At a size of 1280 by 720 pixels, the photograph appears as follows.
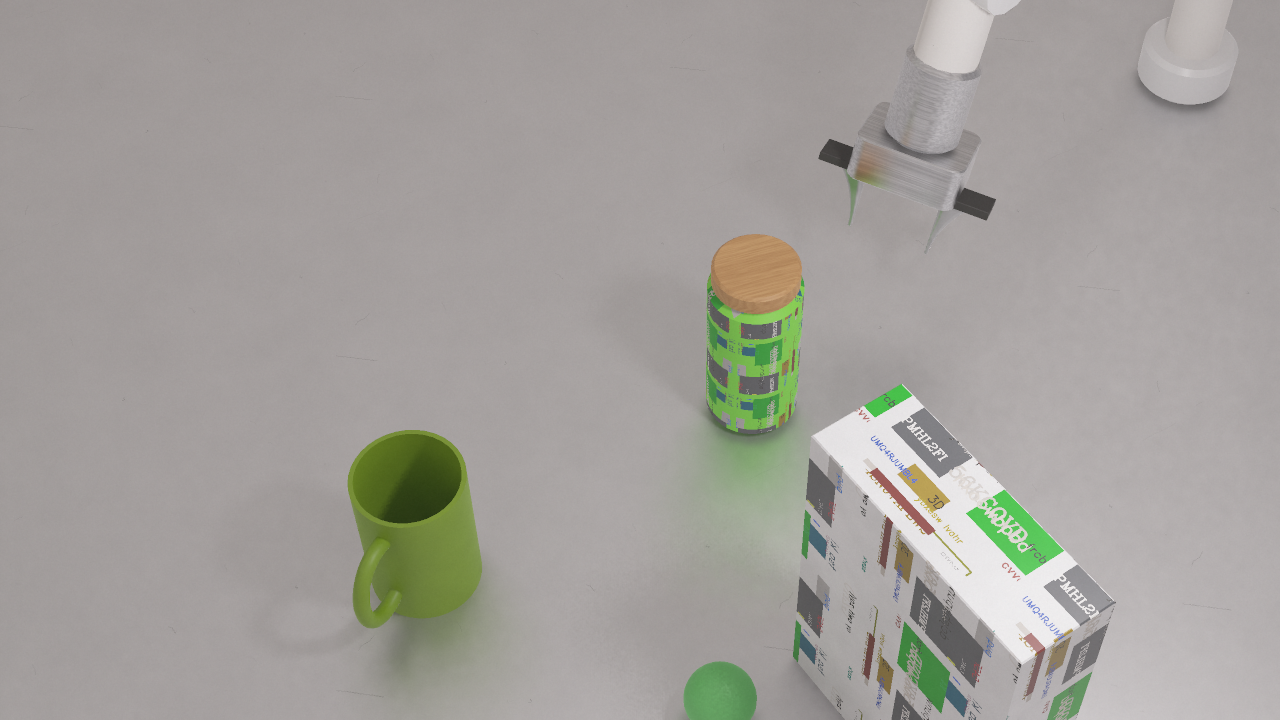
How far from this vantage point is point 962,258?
1.318 meters

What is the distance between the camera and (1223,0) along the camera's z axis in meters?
1.345

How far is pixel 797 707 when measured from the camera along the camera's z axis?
1.101 meters

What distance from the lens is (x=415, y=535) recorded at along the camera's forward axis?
3.522 feet

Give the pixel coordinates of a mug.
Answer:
[415, 552]

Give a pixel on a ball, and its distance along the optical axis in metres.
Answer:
(720, 693), 1.062 metres

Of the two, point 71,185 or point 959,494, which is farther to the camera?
point 71,185

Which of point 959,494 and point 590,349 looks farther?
point 590,349

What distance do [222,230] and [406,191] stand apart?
0.136 meters

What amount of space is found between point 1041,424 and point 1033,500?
62 millimetres

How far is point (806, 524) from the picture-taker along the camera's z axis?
100.5 cm

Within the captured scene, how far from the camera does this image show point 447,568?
111.2 centimetres

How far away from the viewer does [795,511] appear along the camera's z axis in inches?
46.76

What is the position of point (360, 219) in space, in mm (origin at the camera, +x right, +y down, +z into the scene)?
(-203, -102, 1355)

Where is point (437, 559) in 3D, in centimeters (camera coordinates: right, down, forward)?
(-12.0, 11.8, 109.9)

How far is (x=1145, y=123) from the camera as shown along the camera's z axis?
1.398 metres

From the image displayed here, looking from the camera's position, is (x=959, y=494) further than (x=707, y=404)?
No

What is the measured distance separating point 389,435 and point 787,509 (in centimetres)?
26.2

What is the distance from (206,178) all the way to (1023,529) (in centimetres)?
73.2
